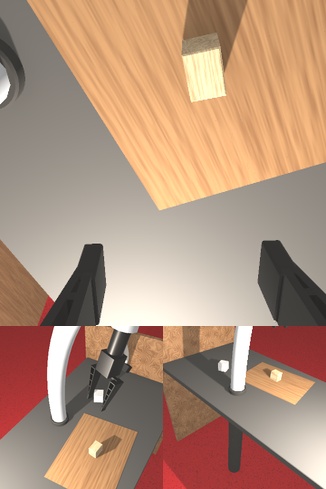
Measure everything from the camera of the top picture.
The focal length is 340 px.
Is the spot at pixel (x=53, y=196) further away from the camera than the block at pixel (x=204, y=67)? Yes.
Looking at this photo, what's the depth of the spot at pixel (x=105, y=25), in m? About 0.352 m.
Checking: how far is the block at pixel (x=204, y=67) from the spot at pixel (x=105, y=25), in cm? About 11.6 cm.
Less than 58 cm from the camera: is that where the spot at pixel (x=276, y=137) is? Yes.
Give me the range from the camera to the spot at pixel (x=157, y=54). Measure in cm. About 36.7 cm.
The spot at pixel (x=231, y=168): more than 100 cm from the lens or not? No.
